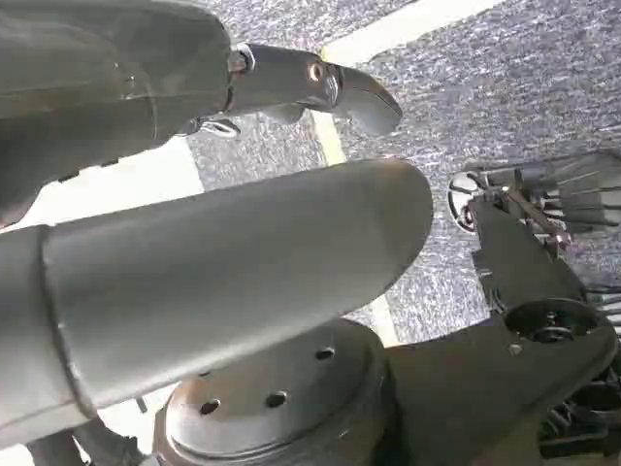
In camera coordinates, point (184, 430) has a depth of 17.2 centimetres.
Seen from the camera, of point (313, 379) and point (443, 224) the further one is point (443, 224).
Checking point (441, 270) against point (339, 365), the farther from the camera turns out to be point (441, 270).
Checking point (310, 126) against point (448, 151), the farther from the camera turns out to be point (310, 126).
